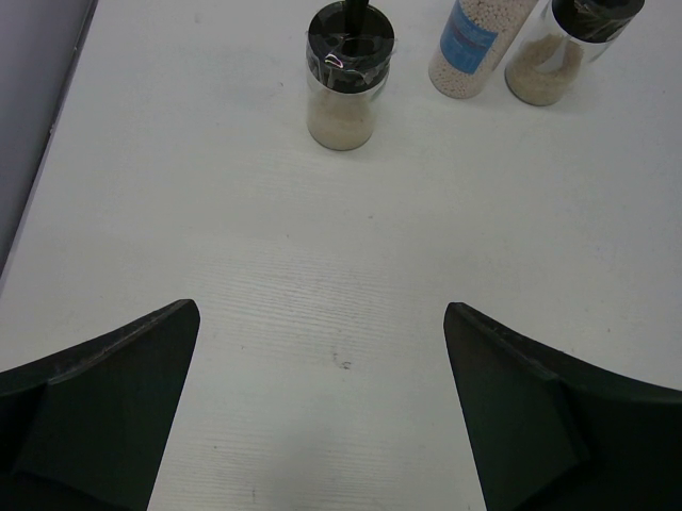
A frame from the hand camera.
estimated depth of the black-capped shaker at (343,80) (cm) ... 29
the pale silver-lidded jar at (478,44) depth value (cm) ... 34
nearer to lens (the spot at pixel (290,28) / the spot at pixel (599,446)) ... spot at pixel (599,446)
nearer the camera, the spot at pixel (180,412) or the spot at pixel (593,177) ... spot at pixel (180,412)
